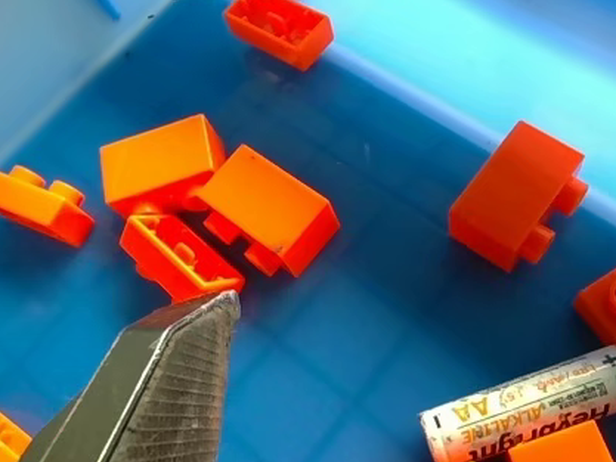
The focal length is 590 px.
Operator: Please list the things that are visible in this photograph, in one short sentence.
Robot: Several orange toy bricks, a cylindrical battery and a grey gripper jaw are visible in a blue container.
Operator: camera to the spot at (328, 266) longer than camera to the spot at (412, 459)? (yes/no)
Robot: Yes
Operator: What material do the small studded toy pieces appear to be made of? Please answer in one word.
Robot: Plastic
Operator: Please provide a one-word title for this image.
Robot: Bricks
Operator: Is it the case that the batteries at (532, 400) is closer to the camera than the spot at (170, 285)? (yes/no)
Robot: Yes
